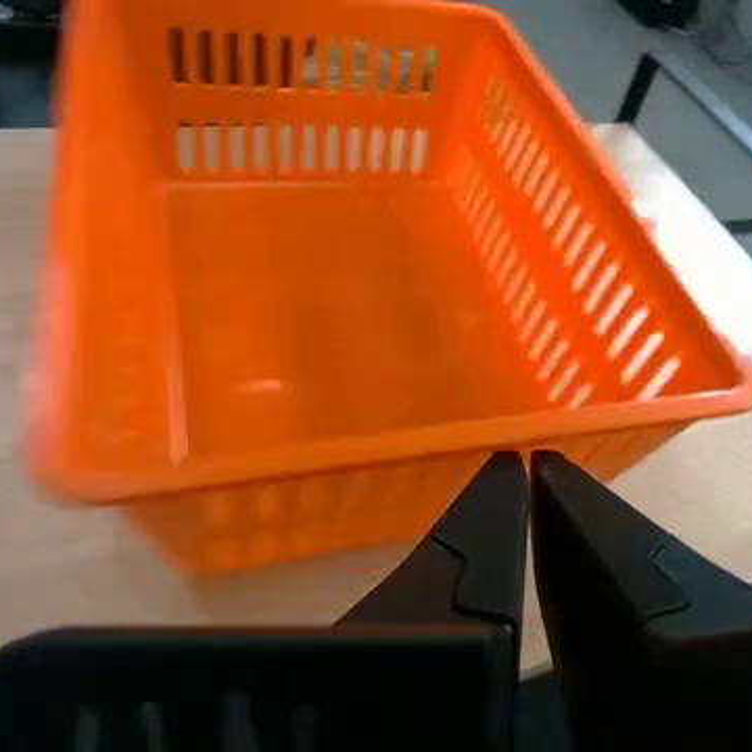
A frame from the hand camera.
After a 8 inches push forward along its pointing axis, is the end effector still shy of the orange basket @ (x=366, y=299)?
=> No
pointing line of jaws within 1 inch of the orange basket @ (x=366, y=299)
=> No
